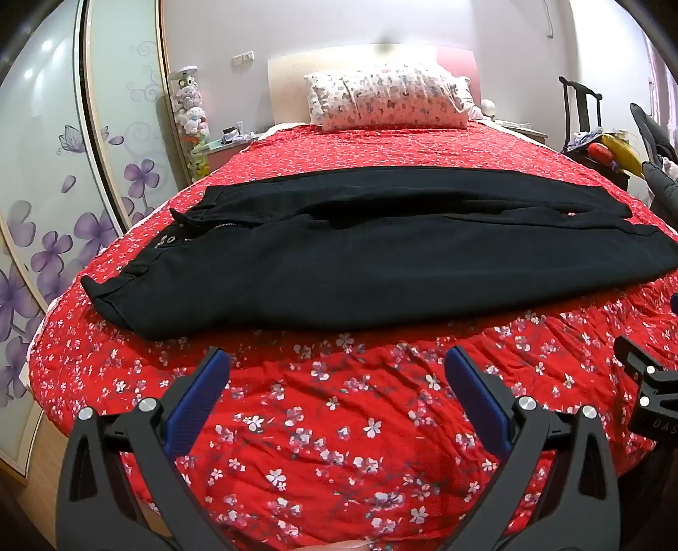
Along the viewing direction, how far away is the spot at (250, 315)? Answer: The spot at (250, 315) sits about 0.159 metres away.
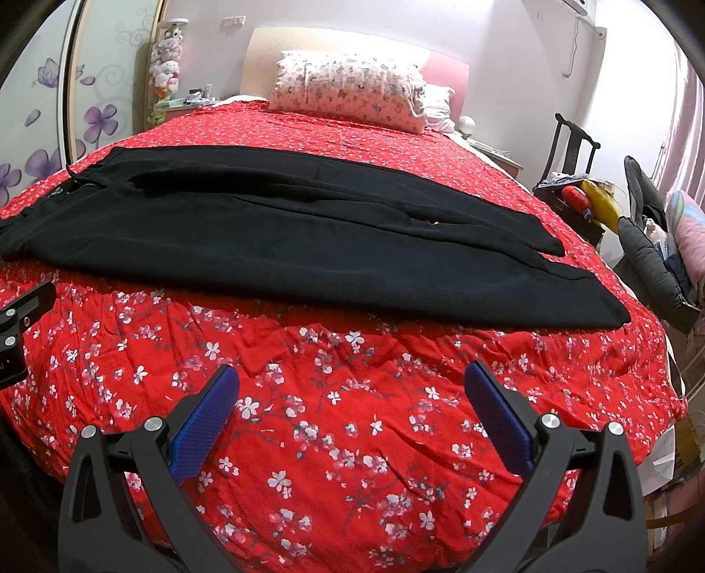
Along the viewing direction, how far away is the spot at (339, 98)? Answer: The spot at (339, 98) sits about 0.922 metres away.
